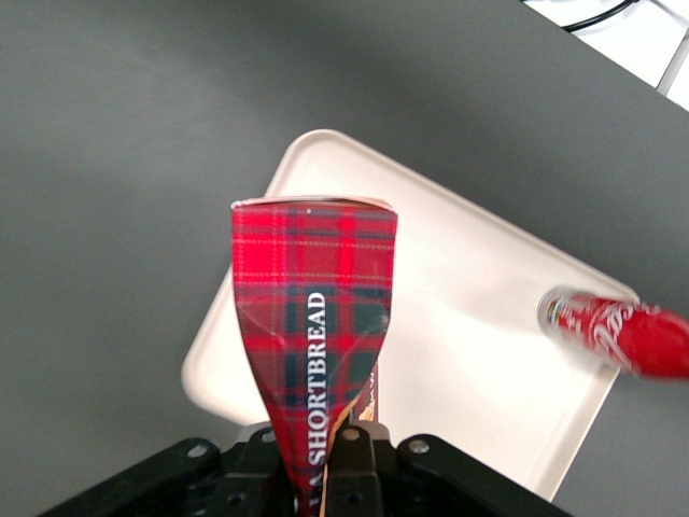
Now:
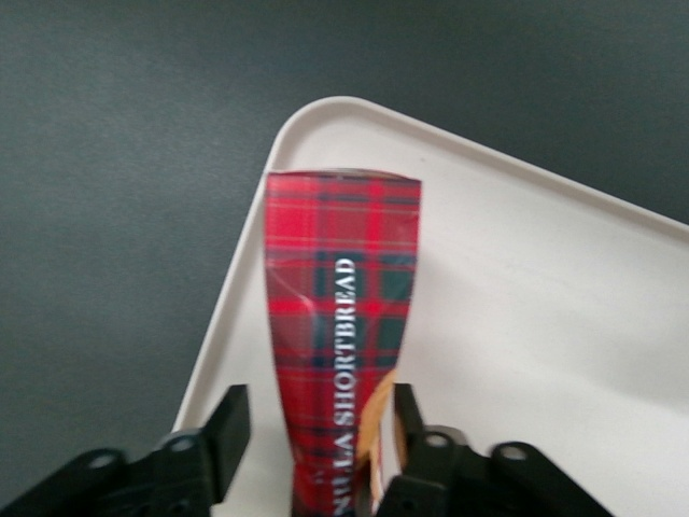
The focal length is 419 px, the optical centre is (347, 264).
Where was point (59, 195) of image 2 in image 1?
[163, 163]
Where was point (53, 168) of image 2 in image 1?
[161, 147]
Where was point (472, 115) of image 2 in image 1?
[400, 146]
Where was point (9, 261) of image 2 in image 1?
[132, 196]
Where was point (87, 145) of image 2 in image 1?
[181, 137]
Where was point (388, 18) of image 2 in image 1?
[359, 84]
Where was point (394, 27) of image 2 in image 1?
[363, 89]
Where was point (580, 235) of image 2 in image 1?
[453, 223]
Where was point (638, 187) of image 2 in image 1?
[491, 200]
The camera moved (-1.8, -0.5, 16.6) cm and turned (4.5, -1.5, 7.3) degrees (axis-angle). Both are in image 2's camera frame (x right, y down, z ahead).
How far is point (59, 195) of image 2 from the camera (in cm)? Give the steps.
In image 1: (163, 163)
Lens distortion: small
Without the rotation = (163, 163) rotated by (-4.5, 1.5, -7.3) degrees = (169, 221)
Shift in x = 169 − 59 = 110 px
Pixels from centre = 169 − 347 = -178 px
Depth = (focal length × move right − pixels from centre × move ahead) / shift = (419 × (-1.8) − (-178) × 16.6) / 110 = (-754.2 − (-2954.8)) / 110 = 2200.6 / 110 = 20.0 cm
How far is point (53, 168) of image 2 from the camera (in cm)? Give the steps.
In image 1: (161, 147)
Lens distortion: small
Without the rotation = (161, 147) rotated by (-4.5, 1.5, -7.3) degrees = (166, 206)
Shift in x = 166 − 53 = 113 px
Pixels from centre = 166 − 347 = -181 px
Depth = (focal length × move right − pixels from centre × move ahead) / shift = (419 × (-1.8) − (-181) × 16.6) / 113 = (-754.2 − (-3004.6)) / 113 = 2250.4 / 113 = 19.9 cm
